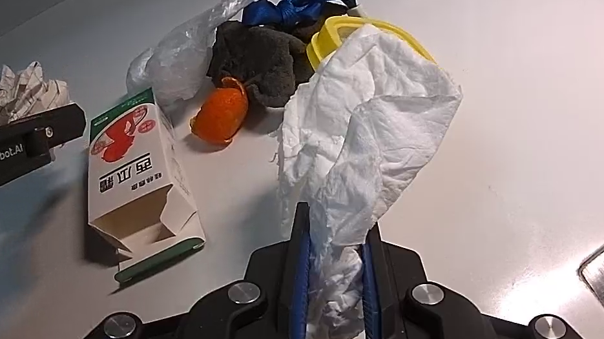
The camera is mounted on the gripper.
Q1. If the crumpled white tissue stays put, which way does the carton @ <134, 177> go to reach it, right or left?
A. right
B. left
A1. A.

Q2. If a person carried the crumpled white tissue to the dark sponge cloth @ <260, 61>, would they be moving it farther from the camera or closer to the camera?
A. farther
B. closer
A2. A.

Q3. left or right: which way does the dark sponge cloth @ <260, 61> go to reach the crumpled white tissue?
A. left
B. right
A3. B.

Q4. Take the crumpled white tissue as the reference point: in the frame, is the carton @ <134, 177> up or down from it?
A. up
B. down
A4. B.

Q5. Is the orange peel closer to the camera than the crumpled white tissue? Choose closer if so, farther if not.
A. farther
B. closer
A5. A.

